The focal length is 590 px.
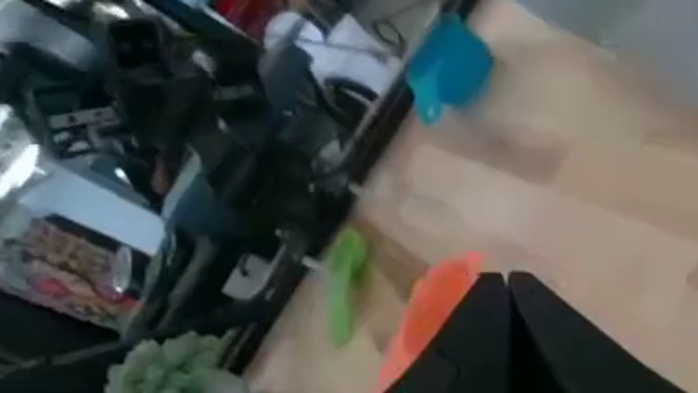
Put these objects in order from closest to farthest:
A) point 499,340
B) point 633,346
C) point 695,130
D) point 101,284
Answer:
point 499,340, point 633,346, point 695,130, point 101,284

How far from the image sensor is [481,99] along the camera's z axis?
53.5cm

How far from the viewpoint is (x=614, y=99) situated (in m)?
0.36

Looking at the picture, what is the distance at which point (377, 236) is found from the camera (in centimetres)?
58.4

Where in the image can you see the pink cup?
[432, 308]

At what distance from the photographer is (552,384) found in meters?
0.07

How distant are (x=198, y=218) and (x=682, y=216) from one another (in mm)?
609

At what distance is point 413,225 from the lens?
0.53 metres

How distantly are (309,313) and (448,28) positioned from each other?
1.064ft

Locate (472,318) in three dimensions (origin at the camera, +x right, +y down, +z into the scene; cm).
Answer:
(1.8, 1.7, 8.3)

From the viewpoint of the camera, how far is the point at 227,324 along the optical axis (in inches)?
29.53

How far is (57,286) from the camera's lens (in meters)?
2.21

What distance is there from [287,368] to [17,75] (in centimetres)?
34.9

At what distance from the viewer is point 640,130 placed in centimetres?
32.3

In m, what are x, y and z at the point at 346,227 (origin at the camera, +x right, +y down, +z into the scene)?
(0.000, 0.034, 0.664)

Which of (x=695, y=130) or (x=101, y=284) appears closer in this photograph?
(x=695, y=130)

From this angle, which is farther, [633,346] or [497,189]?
[497,189]

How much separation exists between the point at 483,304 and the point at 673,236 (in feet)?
0.73
